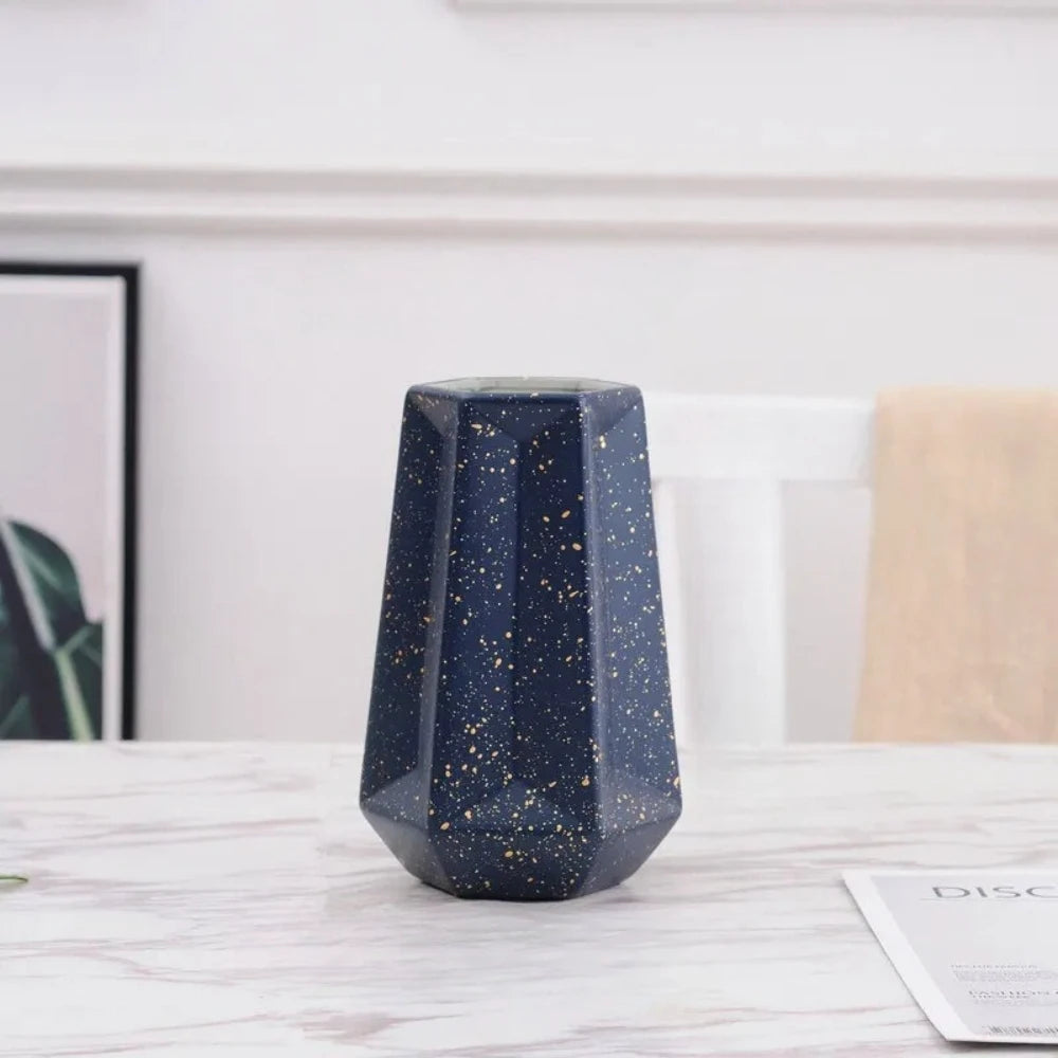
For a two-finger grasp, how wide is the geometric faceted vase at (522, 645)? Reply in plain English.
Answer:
Around 11.0cm across.
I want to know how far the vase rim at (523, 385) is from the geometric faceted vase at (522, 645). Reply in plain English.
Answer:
The distance is about 10.4cm.
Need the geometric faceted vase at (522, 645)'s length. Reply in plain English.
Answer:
Around 20.0cm long.
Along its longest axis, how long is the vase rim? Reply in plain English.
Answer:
Around 8.6cm long.
